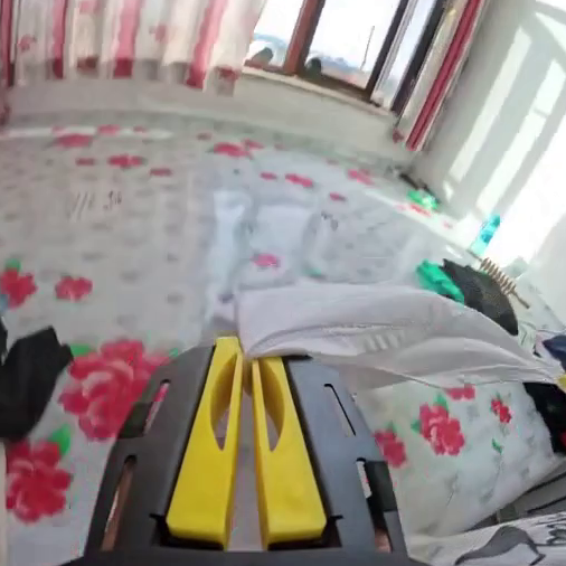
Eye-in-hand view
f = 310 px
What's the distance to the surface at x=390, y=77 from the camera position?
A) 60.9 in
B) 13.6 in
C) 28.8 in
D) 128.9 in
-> A
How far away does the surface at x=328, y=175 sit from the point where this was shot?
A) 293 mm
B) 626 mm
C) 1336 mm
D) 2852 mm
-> C
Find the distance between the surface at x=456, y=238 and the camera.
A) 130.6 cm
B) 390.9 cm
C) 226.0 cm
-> A
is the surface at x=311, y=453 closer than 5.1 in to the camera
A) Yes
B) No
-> A
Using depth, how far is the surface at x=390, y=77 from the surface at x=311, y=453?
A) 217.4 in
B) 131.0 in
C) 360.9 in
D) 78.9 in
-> D
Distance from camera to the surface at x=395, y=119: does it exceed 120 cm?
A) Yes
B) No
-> A
